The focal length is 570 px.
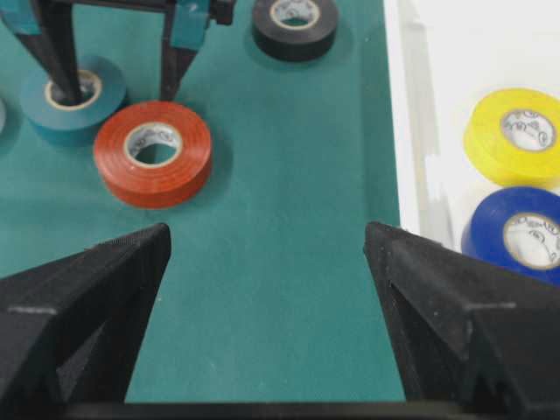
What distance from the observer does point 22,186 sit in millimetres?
357

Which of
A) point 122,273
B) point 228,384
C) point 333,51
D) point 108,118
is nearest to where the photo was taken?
point 122,273

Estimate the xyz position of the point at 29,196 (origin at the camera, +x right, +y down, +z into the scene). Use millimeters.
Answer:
(-155, -14, 354)

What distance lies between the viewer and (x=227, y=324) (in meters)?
0.316

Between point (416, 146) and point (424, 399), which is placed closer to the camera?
point (424, 399)

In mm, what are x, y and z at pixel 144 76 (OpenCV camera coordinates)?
(-95, -102, 408)

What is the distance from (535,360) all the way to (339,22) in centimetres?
40.8

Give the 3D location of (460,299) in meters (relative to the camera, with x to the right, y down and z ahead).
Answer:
(0.030, 0.013, 0.092)

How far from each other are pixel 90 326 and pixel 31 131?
313mm

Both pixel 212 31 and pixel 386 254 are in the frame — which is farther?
pixel 212 31

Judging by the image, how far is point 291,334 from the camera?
0.315 m

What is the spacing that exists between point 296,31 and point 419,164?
0.443 feet

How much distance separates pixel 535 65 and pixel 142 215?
0.311 meters

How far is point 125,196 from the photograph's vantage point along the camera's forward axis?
1.135ft

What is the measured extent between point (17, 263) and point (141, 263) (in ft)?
0.759

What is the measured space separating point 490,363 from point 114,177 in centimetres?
29.6

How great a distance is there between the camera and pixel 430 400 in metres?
0.113

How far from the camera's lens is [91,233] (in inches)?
13.46

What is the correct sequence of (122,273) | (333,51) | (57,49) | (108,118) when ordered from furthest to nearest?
(333,51) > (108,118) > (57,49) > (122,273)

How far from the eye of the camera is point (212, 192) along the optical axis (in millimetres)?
361

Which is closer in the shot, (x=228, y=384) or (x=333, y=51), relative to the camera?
(x=228, y=384)

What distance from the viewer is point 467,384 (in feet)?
0.296

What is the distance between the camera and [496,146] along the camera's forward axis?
36.1 centimetres
